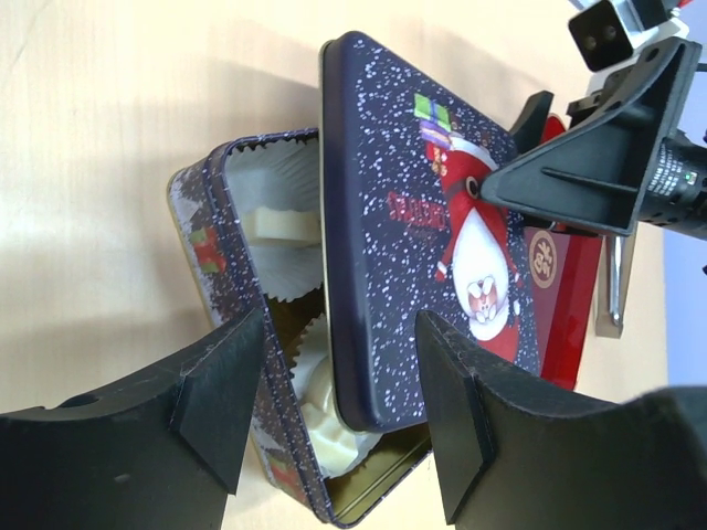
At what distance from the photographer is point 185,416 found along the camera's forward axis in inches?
3.22

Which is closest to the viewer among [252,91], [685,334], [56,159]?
[56,159]

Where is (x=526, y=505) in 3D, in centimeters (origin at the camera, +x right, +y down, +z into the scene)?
(2.5, 3.4, 6.2)

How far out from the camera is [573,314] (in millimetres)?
432

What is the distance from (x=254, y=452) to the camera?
0.212m

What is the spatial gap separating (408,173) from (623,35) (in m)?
0.194

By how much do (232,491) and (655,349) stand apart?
72.7 cm

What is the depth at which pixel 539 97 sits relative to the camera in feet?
1.026

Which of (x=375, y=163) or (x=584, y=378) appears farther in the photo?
(x=584, y=378)

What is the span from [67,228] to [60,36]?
0.238 feet

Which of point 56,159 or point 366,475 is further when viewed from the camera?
point 366,475

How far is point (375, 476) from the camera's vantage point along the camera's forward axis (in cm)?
21.3

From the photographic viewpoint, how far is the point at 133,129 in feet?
0.585

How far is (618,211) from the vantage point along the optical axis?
0.226 metres

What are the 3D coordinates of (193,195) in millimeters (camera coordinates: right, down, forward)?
(-63, -29, 168)

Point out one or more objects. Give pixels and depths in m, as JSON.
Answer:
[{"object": "navy Santa lid", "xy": [387, 221], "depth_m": 0.177}, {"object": "dark snowy tin", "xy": [204, 243], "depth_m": 0.173}]

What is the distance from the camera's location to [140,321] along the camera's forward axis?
179mm

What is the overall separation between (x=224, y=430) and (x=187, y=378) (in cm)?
2.6
